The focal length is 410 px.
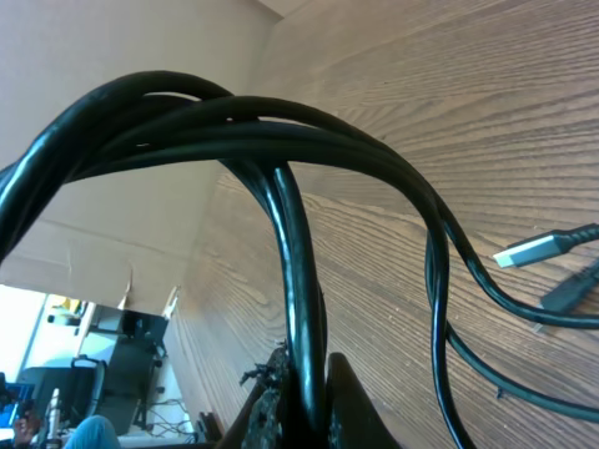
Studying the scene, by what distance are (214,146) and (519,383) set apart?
0.26 meters

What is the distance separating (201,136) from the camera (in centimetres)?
8.7

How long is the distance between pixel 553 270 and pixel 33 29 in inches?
36.97

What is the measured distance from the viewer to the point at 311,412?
73 mm

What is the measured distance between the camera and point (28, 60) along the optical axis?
31.04 inches

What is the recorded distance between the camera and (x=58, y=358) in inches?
143.54

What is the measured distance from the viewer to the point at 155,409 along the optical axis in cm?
348.6

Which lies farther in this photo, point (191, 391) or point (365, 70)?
point (191, 391)

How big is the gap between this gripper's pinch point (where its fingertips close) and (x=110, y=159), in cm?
6.5

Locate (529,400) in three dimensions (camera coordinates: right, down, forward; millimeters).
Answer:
(143, 109, 242)

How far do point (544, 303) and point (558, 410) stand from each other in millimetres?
63

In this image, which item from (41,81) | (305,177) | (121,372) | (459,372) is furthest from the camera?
(121,372)

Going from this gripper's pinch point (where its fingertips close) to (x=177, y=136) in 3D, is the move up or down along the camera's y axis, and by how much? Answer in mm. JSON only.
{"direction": "up", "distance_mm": 53}

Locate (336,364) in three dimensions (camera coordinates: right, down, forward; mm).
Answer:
(8, 29, 82)

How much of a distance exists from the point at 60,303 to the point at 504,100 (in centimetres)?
409.6

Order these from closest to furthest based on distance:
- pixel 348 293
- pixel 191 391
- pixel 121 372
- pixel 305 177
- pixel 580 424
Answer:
pixel 580 424 < pixel 348 293 < pixel 305 177 < pixel 191 391 < pixel 121 372

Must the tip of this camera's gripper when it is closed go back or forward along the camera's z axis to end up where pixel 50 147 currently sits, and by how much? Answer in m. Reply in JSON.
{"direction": "back", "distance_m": 0.017}

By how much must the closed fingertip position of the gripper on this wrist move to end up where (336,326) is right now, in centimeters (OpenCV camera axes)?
(3.4, 7.3, 33.4)

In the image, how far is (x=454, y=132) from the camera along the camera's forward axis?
0.36 m

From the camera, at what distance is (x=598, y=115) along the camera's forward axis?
0.26m

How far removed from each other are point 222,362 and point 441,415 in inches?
17.10

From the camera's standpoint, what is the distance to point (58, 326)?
3.64m

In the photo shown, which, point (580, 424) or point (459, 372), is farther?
point (459, 372)

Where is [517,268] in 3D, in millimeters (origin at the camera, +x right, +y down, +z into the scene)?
(152, 31, 274)

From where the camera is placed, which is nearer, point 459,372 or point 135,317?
point 459,372

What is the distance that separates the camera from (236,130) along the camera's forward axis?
89 millimetres

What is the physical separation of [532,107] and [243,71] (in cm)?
78.6
